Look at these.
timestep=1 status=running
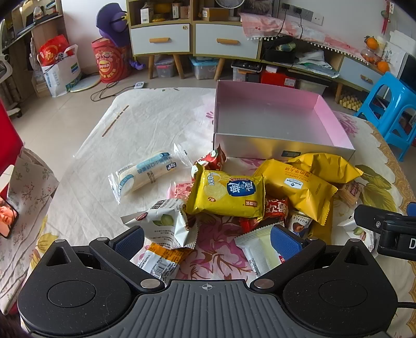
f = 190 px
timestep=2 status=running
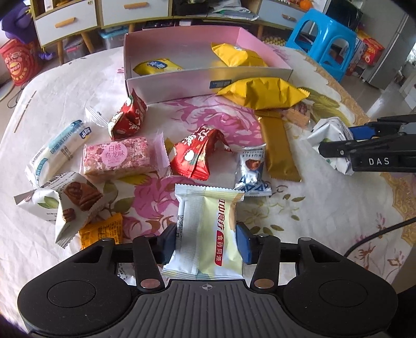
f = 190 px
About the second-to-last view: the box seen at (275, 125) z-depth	36.3 centimetres
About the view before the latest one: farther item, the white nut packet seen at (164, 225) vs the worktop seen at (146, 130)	the worktop
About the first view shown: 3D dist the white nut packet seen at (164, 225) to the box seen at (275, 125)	29.5 centimetres
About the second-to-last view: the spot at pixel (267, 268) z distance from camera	20.4 centimetres
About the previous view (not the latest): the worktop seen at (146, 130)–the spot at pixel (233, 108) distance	18.6 centimetres
